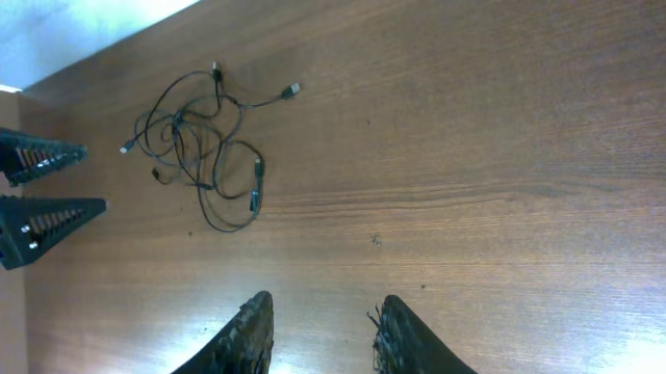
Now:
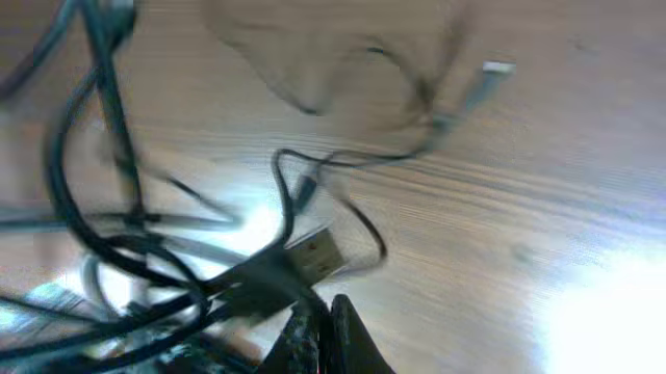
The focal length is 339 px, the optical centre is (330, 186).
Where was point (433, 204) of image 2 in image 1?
[322, 223]
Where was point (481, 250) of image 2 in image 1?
[355, 245]
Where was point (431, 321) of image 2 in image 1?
[340, 311]
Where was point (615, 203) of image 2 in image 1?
[408, 194]
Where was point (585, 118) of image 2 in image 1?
[380, 153]
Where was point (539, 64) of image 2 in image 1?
[353, 132]
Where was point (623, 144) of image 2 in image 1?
[400, 162]
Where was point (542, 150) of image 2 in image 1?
[367, 174]
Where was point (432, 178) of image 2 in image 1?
[319, 206]
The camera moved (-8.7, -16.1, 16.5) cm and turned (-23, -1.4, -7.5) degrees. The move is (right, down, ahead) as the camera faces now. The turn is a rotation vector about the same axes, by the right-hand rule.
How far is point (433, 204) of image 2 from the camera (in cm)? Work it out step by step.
Same point in image 1: (322, 223)
Lens distortion: small
Without the rotation = (322, 223) rotated by (23, 1.4, 7.5) degrees = (335, 83)
Shift in y = 83 - 204 = -121 px
Pixels from centre = 83 - 186 = -103 px
Depth = (focal length * move down - pixels from centre * move ahead) / shift = (339 * (-16.1) - (-103) * 16.5) / (-121) = (-5457.9 - (-1699.5)) / (-121) = -3758.4 / (-121) = 31.1 cm
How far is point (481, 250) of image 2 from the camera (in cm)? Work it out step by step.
Same point in image 1: (355, 245)
Lens distortion: small
Without the rotation = (355, 245) rotated by (23, 1.4, 7.5) degrees = (365, 111)
Shift in y = 111 - 250 = -139 px
Pixels from centre = 111 - 186 = -75 px
Depth = (focal length * move down - pixels from centre * move ahead) / shift = (339 * (-16.1) - (-75) * 16.5) / (-139) = (-5457.9 - (-1237.5)) / (-139) = -4220.4 / (-139) = 30.4 cm
